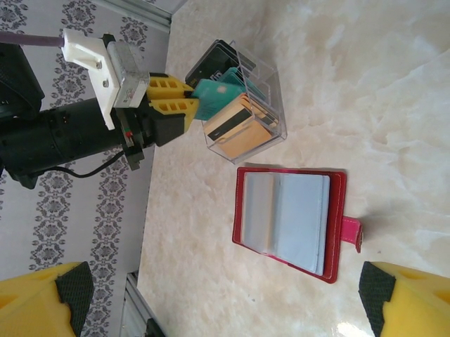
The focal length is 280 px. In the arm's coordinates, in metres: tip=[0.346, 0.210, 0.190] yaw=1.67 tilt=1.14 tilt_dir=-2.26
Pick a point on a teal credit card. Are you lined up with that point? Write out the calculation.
Teal credit card: pixel (214, 94)
Spot straight below the gripper: (442, 256)
Offset right in the image ≈ -0.173 m
Offset up in the image ≈ 0.182 m
Image right, in the arm's axes = (cos(yaw), sin(yaw)) = (cos(1.67), sin(1.67)) = (-0.099, 0.995)
Image up, in the arm's axes = (-sin(yaw), cos(yaw)) = (-0.995, -0.099)
Move = offset right × image right + offset up × image up = -0.173 × (-0.099, 0.995) + 0.182 × (-0.995, -0.099) = (-0.164, -0.190) m
New position = tip + move = (0.346, 0.210) + (-0.164, -0.190) = (0.182, 0.020) m
Length of the move = √((-0.164)² + (-0.190)²) = 0.251 m
Lined up (within 0.02 m)? 0.251 ≥ 0.02, so no
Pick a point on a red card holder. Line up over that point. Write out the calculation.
Red card holder: pixel (338, 222)
Spot straight below the gripper: (442, 256)
Offset right in the image ≈ -0.074 m
Offset up in the image ≈ 0.026 m
Image right, in the arm's axes = (cos(yaw), sin(yaw)) = (cos(1.67), sin(1.67)) = (-0.099, 0.995)
Image up, in the arm's axes = (-sin(yaw), cos(yaw)) = (-0.995, -0.099)
Move = offset right × image right + offset up × image up = -0.074 × (-0.099, 0.995) + 0.026 × (-0.995, -0.099) = (-0.019, -0.076) m
New position = tip + move = (0.346, 0.210) + (-0.019, -0.076) = (0.327, 0.134) m
Length of the move = √((-0.019)² + (-0.076)²) = 0.078 m
Lined up to begin with (within 0.02 m)? 0.078 ≥ 0.02, so no
